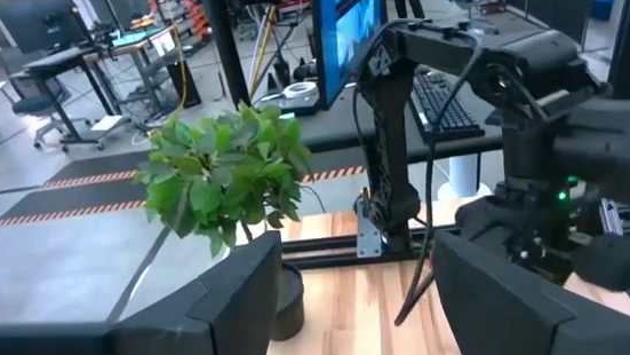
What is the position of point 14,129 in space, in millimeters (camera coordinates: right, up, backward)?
(-4056, 638, -5057)

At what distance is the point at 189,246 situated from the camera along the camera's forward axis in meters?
2.376

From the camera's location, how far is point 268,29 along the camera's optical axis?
1098 millimetres

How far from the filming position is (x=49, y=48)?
3824mm

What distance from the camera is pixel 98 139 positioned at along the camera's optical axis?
4.115m

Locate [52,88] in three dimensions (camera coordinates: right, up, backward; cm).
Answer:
(-270.2, 91.0, -385.1)

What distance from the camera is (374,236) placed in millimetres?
797

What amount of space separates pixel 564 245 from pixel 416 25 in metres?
0.294

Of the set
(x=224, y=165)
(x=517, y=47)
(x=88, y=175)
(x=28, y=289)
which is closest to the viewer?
(x=517, y=47)

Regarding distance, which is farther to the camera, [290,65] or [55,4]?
[55,4]

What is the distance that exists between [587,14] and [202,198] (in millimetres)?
4359

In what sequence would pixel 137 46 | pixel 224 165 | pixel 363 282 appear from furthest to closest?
pixel 137 46
pixel 363 282
pixel 224 165

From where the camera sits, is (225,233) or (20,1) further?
(20,1)

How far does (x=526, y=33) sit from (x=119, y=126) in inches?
190.77

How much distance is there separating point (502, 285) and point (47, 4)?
15.787 feet

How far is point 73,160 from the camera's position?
156.99 inches

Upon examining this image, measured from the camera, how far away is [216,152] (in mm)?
436

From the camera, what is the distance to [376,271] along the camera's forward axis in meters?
0.741

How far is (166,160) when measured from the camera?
43.9 centimetres

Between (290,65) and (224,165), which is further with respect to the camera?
(290,65)

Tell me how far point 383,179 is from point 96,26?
4.581m

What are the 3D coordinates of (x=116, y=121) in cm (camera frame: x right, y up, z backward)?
(-232.6, 64.7, -437.6)

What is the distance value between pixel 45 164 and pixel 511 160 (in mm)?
4782
